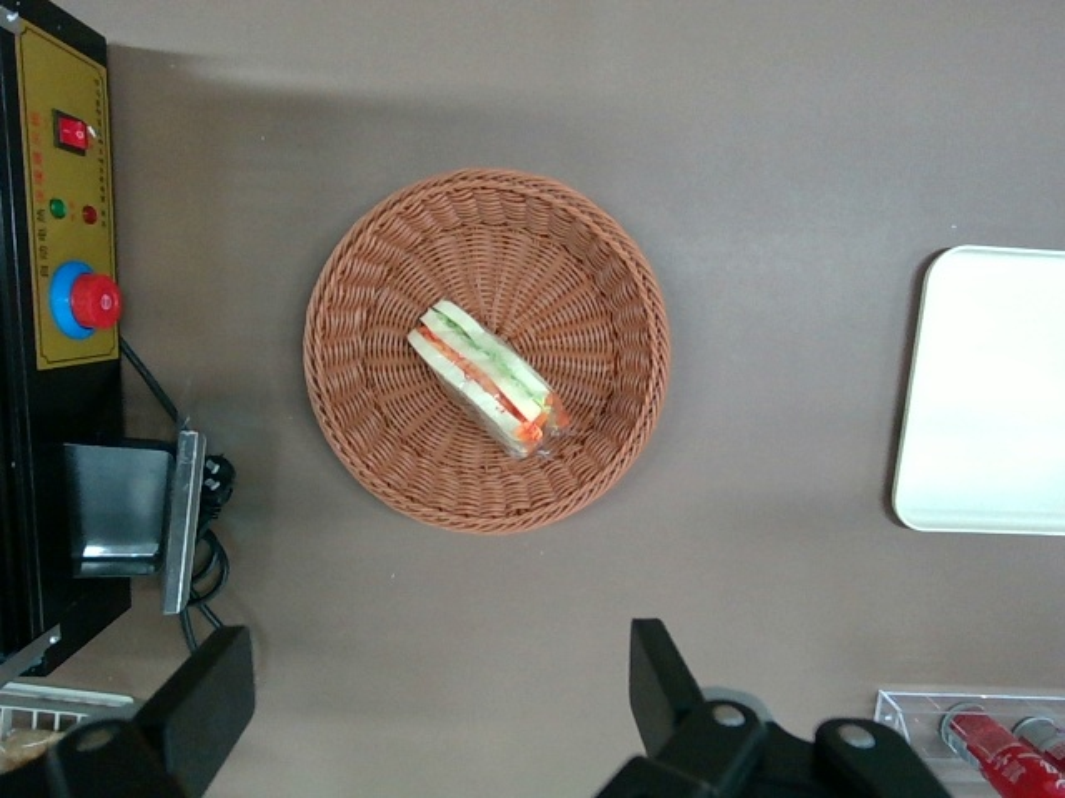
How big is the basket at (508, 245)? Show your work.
Actual size ≈ 29.2 cm
Edge pixels: (305, 351), (668, 351)
Apparent size = 668 − 305 = 363 px
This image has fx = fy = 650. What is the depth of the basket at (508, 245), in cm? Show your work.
Distance = focal length × actual size ÷ apparent size = 650 × 29.2 ÷ 363 = 52.3 cm
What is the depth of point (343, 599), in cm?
60.8
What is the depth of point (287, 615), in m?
0.608
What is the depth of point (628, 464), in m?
0.539
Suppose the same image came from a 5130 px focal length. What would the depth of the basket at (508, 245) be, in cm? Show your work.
Distance = focal length × actual size ÷ apparent size = 5130 × 29.2 ÷ 363 = 412.7 cm
